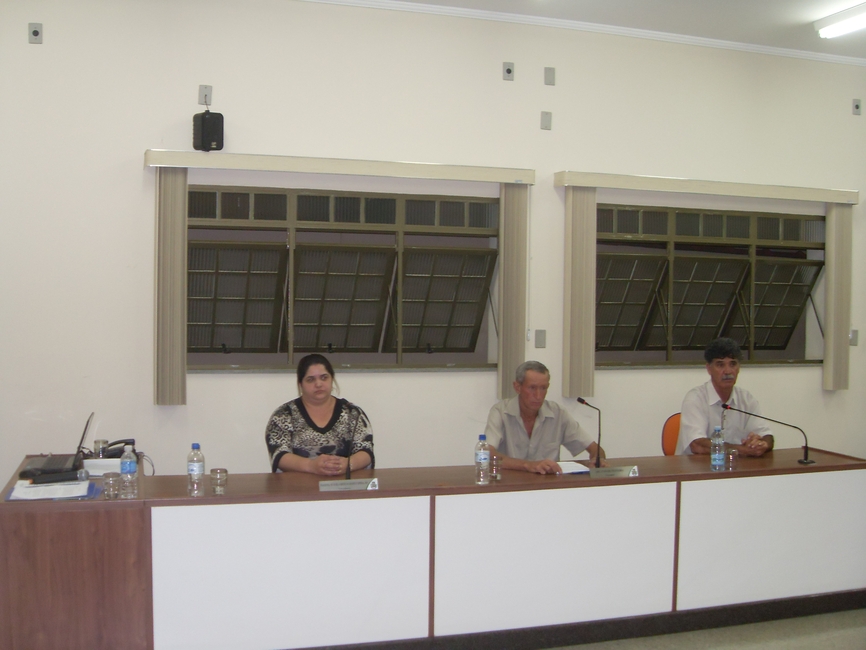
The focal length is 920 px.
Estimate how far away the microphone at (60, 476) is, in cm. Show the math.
Edge pixels: (32, 478), (88, 474)
Actual span across the view ≈ 22.3 cm
Apparent span = √((88 - 32)² + (478 - 474)²) = 56 px
Depth = focal length × actual span / apparent span = 920 × 22.3 / 56 = 366.4 cm
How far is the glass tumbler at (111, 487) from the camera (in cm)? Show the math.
Edge pixels: (112, 471), (112, 499)
Actual span across the view ≈ 10.5 cm
Apparent span = 499 - 471 = 28 px
Depth = focal length × actual span / apparent span = 920 × 10.5 / 28 = 345.0 cm
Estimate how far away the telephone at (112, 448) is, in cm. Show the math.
Edge pixels: (93, 451), (133, 450)
Actual span across the view ≈ 19.2 cm
Apparent span = √((133 - 93)² + (451 - 450)²) = 40 px
Depth = focal length × actual span / apparent span = 920 × 19.2 / 40 = 441.6 cm
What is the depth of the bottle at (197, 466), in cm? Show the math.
Edge pixels: (195, 443), (195, 496)
Actual span across the view ≈ 20.8 cm
Apparent span = 496 - 443 = 53 px
Depth = focal length × actual span / apparent span = 920 × 20.8 / 53 = 361.1 cm
